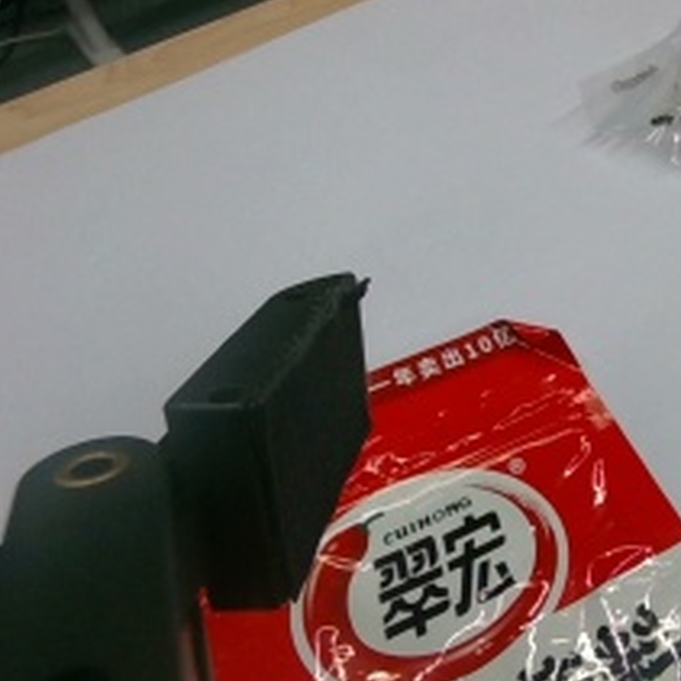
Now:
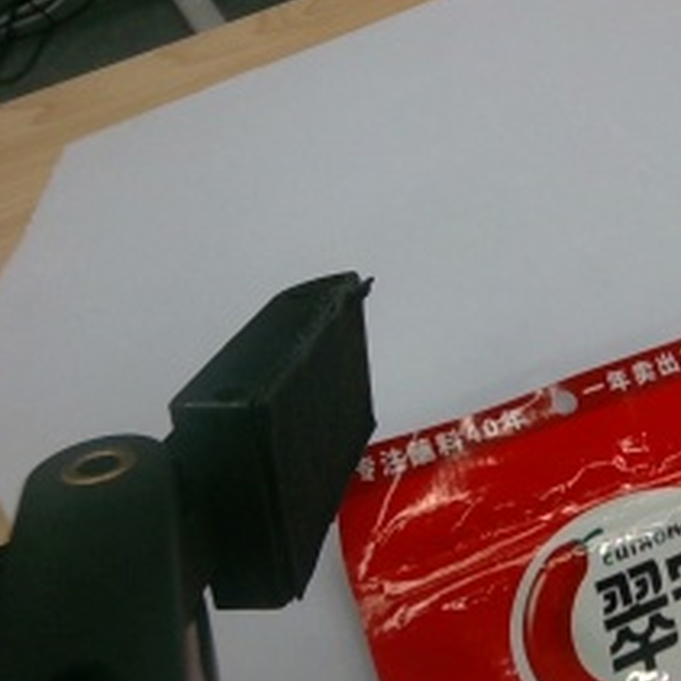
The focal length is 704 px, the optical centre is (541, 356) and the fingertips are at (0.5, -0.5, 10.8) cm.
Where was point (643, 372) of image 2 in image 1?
[429, 367]
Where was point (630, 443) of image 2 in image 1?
[415, 433]
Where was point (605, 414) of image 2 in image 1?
[391, 408]
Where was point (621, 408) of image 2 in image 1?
[406, 401]
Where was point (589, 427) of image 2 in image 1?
[375, 420]
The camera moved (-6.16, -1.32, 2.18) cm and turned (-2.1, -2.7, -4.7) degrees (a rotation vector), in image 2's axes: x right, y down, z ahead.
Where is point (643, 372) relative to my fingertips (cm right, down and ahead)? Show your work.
Same point in image 1: (429, 367)
Lens distortion: small
Without the rotation = (429, 367) rotated by (2.1, 2.7, 4.7) degrees = (463, 333)
Shift in x = 463 - 643 = -180 px
Pixels from centre = 463 - 541 = -78 px
Depth = (focal length * move right - pixels from centre * move ahead) / shift = (704 * (-6.16) - (-78) * 2.18) / (-180) = (-4336.64 - (-170.04)) / (-180) = -4166.6 / (-180) = 23.1 cm
Right of the camera = (x - centre x) * depth / focal length = (643 - 541) * 23.1 / 704 = 3.3 cm
Down from the camera = (y - centre y) * depth / focal length = (372 - 356) * 23.1 / 704 = 0.5 cm
From the fingertips = (right, down, depth) - fingertips = (3.3, 0.5, 23.1) - (0.5, -0.5, 10.8) = (2.8, 1.0, 12.3) cm
Between the fingers? no
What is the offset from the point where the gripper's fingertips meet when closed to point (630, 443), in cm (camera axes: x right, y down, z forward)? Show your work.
Same point in image 1: (415, 433)
Lens distortion: small
Without the rotation = (415, 433) rotated by (2.1, 2.7, 4.7) degrees = (445, 397)
Shift in x = 445 - 630 = -185 px
Pixels from centre = 445 - 541 = -96 px
Depth = (focal length * move right - pixels from centre * move ahead) / shift = (704 * (-6.16) - (-96) * 2.18) / (-185) = (-4336.64 - (-209.28)) / (-185) = -4127.36 / (-185) = 22.3 cm
Right of the camera = (x - centre x) * depth / focal length = (630 - 541) * 22.3 / 704 = 2.8 cm
Down from the camera = (y - centre y) * depth / focal length = (443 - 356) * 22.3 / 704 = 2.8 cm
From the fingertips = (right, down, depth) - fingertips = (2.8, 2.8, 22.3) - (0.5, -0.5, 10.8) = (2.3, 3.3, 11.5) cm
Between the fingers? no
